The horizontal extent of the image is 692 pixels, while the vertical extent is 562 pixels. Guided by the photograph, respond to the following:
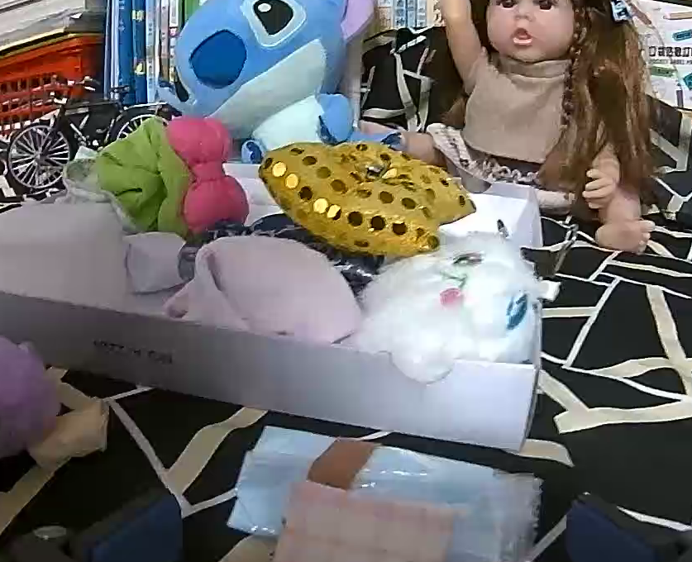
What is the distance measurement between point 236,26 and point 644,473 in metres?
0.396

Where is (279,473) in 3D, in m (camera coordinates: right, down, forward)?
(-0.020, 0.055, 0.170)

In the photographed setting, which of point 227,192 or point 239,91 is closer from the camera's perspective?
point 227,192

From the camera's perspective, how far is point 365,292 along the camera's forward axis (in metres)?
0.249

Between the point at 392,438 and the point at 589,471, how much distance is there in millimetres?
69

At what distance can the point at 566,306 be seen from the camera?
0.999 feet

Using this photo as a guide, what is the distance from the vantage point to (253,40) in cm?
42.9

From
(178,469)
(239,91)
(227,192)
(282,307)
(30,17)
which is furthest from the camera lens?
(30,17)

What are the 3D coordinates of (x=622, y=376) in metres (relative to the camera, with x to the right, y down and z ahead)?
(0.117, 0.039, 0.241)

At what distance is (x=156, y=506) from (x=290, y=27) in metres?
0.392

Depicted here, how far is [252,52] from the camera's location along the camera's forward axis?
1.415 ft

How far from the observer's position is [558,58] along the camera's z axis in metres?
0.415

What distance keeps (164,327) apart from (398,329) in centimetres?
8.5

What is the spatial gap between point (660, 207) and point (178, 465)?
41.9 centimetres

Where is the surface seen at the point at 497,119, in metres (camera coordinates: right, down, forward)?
(0.113, -0.125, 0.449)

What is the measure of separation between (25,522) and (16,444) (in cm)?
2.6

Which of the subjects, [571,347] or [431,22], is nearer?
[571,347]

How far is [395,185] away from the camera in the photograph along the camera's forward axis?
0.872 feet

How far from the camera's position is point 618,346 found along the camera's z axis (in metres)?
0.265

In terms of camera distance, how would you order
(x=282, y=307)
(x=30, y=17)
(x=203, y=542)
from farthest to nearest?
(x=30, y=17)
(x=282, y=307)
(x=203, y=542)

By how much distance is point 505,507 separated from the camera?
158 mm

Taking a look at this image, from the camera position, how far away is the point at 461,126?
0.498m
